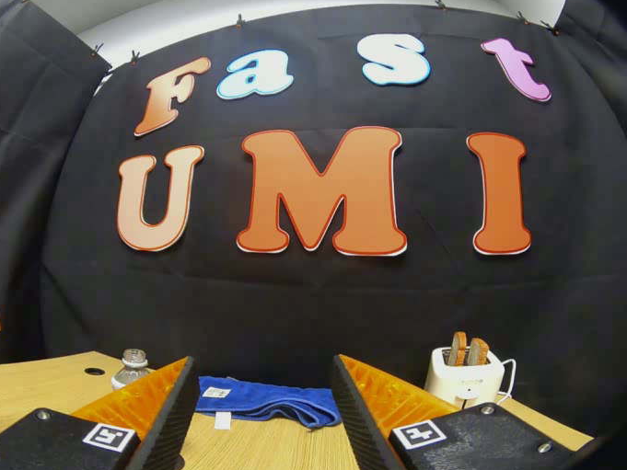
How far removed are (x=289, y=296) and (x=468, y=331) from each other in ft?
1.251

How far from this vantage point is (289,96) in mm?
668

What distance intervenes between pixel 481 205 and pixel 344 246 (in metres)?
0.297

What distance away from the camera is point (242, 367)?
0.580 m

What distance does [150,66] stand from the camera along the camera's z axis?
808mm

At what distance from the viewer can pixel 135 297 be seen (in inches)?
24.37

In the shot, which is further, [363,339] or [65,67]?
[65,67]

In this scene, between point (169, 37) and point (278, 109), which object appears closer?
point (278, 109)

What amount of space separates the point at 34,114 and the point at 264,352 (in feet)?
3.883

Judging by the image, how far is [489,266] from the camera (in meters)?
0.505

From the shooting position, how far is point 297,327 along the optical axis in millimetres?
572

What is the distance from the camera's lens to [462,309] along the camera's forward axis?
0.513 meters

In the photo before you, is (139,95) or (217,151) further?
(139,95)

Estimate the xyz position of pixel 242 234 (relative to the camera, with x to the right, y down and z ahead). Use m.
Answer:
(-0.149, -0.002, 0.607)

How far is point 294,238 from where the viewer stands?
590mm

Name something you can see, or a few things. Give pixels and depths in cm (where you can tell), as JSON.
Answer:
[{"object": "toaster", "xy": [466, 372], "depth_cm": 34.6}, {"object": "blue cloth", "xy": [268, 401], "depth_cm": 46.0}, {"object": "bench", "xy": [268, 467]}]

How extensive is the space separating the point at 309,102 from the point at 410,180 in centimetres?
32.7

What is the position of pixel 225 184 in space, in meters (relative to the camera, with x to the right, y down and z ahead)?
(-0.197, -0.131, 0.632)
